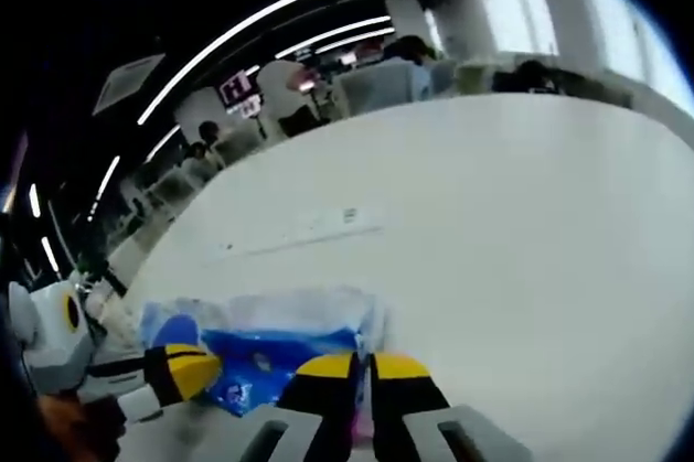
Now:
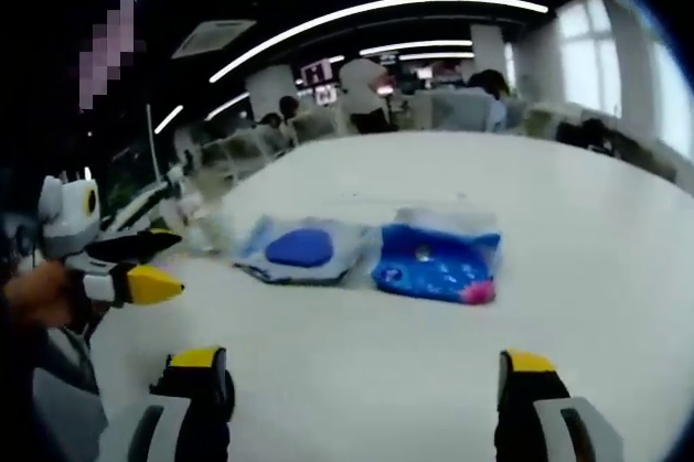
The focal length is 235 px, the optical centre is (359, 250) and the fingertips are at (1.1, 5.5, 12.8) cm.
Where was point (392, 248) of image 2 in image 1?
[230, 356]
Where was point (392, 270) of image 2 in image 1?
[233, 387]
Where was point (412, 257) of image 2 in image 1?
[254, 367]
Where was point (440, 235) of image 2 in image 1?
[272, 338]
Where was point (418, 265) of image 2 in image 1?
[263, 377]
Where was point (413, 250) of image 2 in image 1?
[252, 359]
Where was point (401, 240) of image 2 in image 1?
[232, 349]
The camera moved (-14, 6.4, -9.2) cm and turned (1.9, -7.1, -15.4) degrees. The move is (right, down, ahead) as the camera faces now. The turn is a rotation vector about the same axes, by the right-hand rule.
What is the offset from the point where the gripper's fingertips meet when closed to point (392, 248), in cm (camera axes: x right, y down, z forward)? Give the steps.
Match in image 1: (230, 356)
Lens distortion: too large to triangulate
Depth ~ 25.3 cm
Right of the camera = (x - centre x) * depth / focal length = (392 - 359) * 25.3 / 235 = 3.6 cm
Down from the camera = (y - centre y) * depth / focal length = (248 - 250) * 25.3 / 235 = -0.2 cm
Offset = (right, down, depth) - fingertips = (3.6, -0.2, 25.3) - (1.1, 5.5, 12.8) = (2.5, -5.7, 12.5) cm
Between the fingers? no
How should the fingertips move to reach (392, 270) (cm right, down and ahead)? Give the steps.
Match in image 1: (233, 387)
Lens distortion: too large to triangulate
Depth ~ 24.7 cm
Right of the camera = (x - centre x) * depth / focal length = (392 - 359) * 24.7 / 235 = 3.5 cm
Down from the camera = (y - centre y) * depth / focal length = (270 - 250) * 24.7 / 235 = 2.1 cm
Offset = (right, down, depth) - fingertips = (3.5, 2.1, 24.7) - (1.1, 5.5, 12.8) = (2.4, -3.4, 11.9) cm
Between the fingers? no
